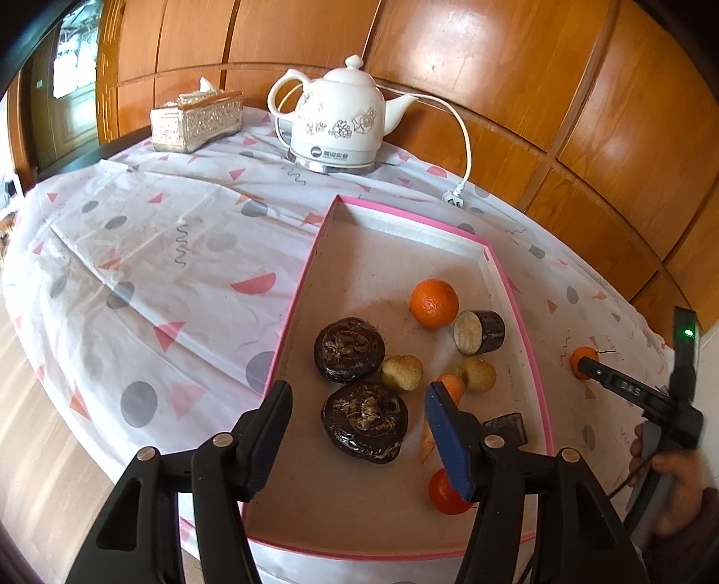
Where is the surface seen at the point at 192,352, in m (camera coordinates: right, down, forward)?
(-0.110, 0.026, 0.160)

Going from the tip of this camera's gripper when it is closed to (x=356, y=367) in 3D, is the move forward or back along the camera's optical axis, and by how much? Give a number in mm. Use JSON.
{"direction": "forward", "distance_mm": 30}

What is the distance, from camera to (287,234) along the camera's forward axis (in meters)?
0.262

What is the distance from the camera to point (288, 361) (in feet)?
0.569

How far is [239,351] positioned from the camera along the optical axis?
0.170m

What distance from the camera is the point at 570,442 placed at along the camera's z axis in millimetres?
184

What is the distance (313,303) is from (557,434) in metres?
0.249

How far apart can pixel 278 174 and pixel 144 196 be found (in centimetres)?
19.1

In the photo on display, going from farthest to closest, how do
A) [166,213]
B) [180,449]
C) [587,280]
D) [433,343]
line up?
[587,280], [166,213], [433,343], [180,449]

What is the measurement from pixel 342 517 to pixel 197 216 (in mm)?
303

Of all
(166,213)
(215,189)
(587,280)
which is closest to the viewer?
(166,213)

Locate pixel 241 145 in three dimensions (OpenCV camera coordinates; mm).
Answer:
(-210, -307, 405)

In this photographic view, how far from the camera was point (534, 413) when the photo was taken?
16.7cm

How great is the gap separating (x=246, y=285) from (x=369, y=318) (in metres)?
0.102

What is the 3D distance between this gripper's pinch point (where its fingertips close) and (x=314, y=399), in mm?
44

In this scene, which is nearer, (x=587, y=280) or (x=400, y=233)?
(x=400, y=233)

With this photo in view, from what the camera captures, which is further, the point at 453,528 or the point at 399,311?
the point at 399,311

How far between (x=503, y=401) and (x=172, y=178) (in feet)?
1.558

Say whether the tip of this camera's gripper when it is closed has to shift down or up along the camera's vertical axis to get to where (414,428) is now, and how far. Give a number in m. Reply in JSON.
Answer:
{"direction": "down", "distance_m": 0.039}

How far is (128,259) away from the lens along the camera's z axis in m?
0.193

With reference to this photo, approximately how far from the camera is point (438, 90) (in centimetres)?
35.6

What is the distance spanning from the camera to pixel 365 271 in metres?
0.246

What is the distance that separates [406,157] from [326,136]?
6.89 inches

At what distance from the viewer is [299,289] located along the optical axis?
17.9 centimetres

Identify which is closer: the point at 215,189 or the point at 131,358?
the point at 131,358

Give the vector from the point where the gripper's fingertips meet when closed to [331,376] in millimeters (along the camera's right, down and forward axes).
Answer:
(-15, 3, 31)

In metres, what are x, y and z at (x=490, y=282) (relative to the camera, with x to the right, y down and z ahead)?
(0.145, -0.033, 0.275)
